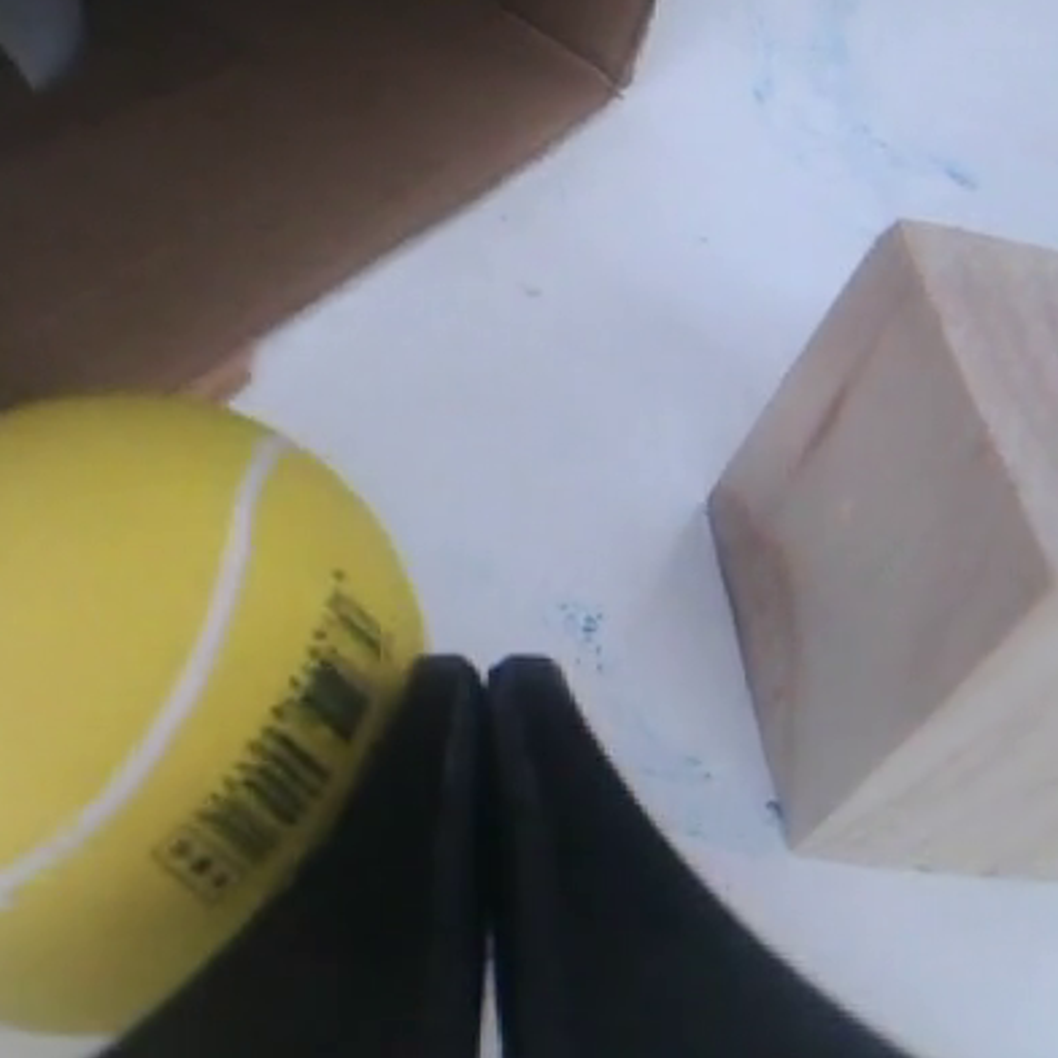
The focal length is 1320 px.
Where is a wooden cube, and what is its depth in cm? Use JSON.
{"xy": [1021, 514], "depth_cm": 14.3}
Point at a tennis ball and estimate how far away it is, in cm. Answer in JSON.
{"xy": [103, 649], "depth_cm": 9.7}
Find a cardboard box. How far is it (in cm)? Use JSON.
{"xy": [354, 12], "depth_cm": 28.8}
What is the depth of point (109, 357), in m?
0.197
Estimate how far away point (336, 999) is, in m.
0.068
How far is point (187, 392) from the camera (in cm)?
19.8
